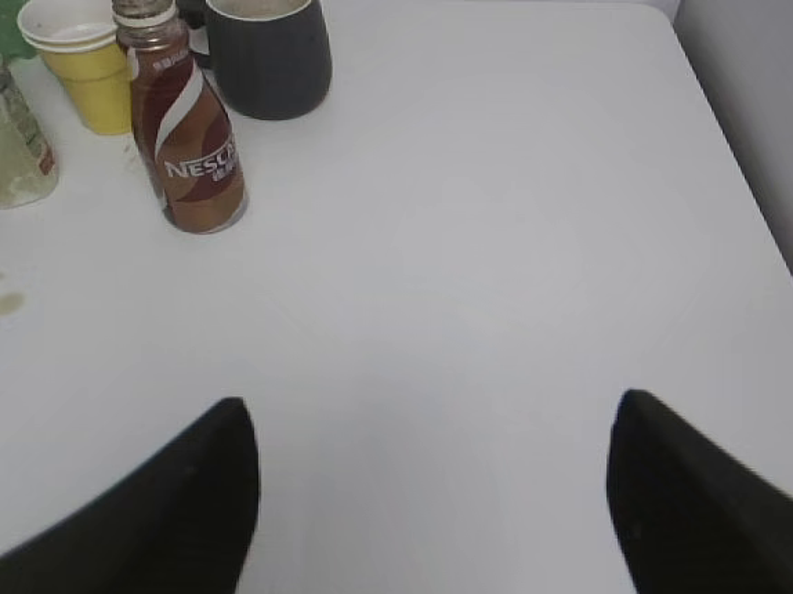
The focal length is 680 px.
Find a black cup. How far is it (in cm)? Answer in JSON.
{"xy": [271, 54], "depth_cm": 47.2}
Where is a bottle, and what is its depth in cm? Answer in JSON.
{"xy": [183, 131], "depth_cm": 39.3}
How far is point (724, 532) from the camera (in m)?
0.079
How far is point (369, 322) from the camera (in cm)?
41.0
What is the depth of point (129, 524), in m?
0.080
